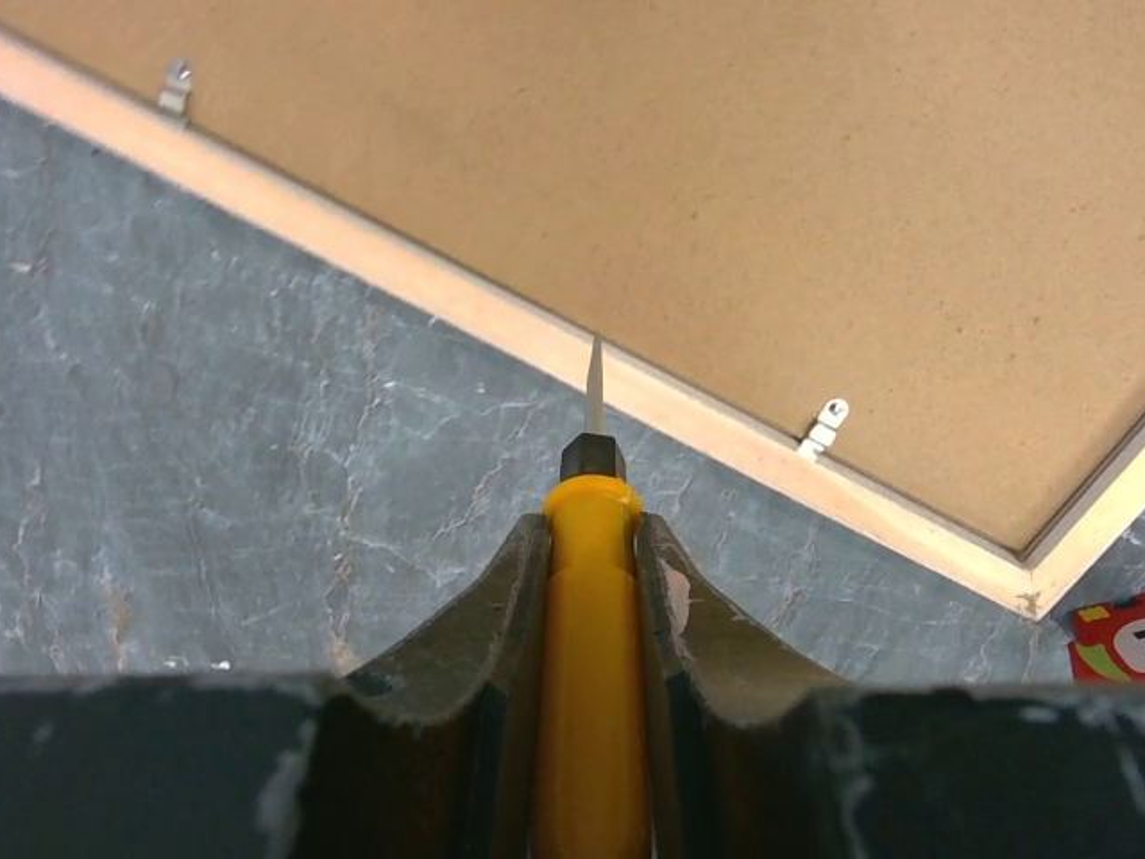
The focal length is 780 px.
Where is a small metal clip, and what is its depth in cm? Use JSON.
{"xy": [816, 442], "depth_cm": 26.2}
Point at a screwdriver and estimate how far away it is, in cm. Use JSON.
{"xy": [589, 779], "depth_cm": 9.3}
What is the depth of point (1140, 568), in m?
0.282
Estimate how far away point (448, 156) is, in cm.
23.6
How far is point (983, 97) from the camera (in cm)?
21.6
